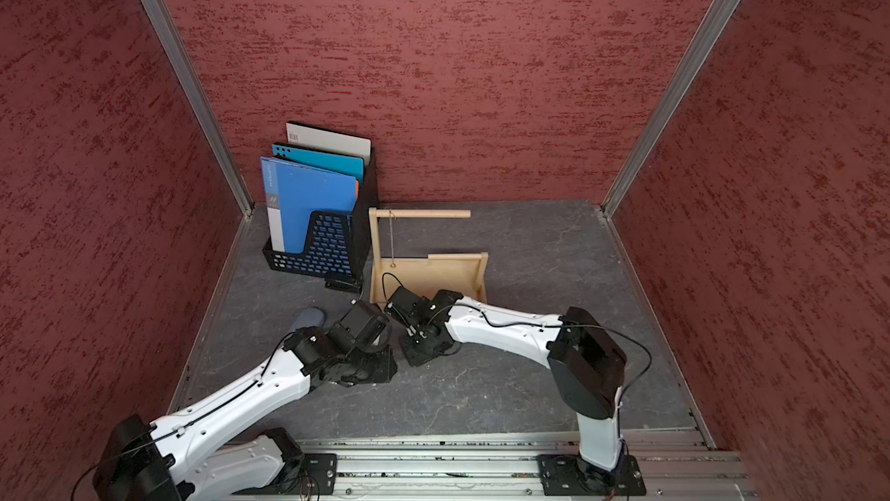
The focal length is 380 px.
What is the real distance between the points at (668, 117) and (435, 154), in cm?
62.0
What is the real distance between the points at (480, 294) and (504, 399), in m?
0.26
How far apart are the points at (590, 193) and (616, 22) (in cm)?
53.6
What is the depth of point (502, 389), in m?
0.87
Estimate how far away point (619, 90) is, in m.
0.96
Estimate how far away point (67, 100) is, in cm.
61.4
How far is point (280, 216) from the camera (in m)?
0.97
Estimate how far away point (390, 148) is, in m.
1.10
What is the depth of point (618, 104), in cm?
99.3
